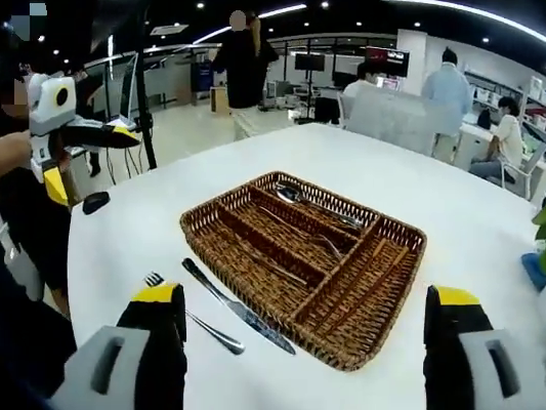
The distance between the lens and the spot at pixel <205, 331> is 235 mm.
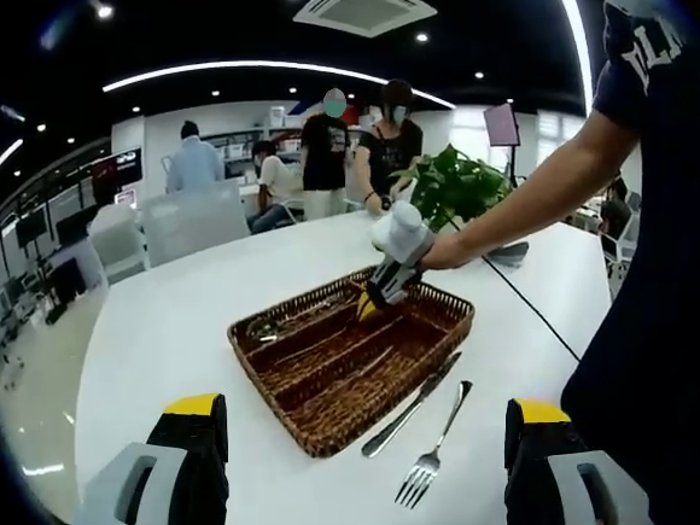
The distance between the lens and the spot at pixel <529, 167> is 3506 mm.
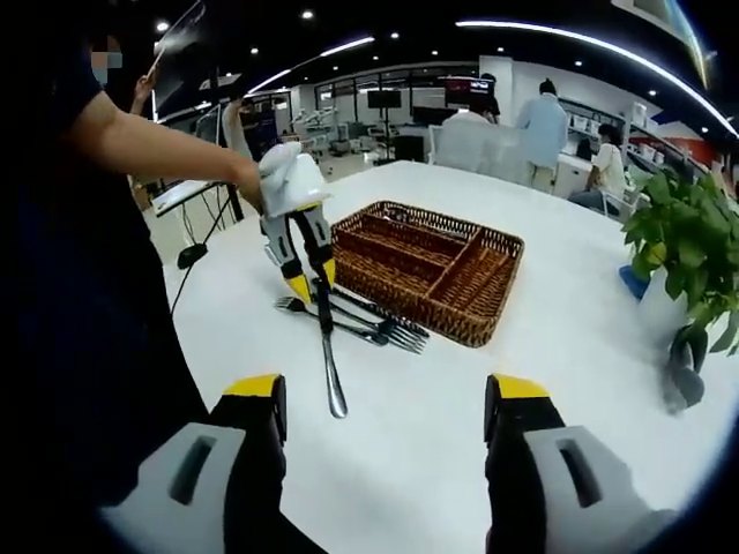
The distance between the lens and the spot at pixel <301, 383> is 268 mm.
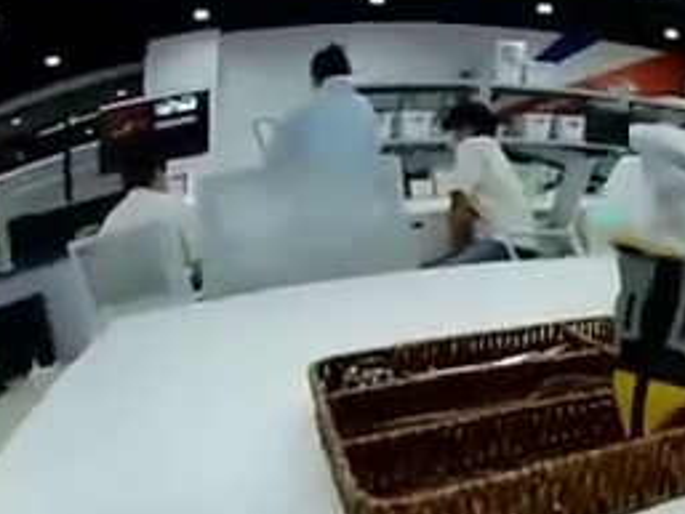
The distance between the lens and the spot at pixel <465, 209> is 2548 mm.
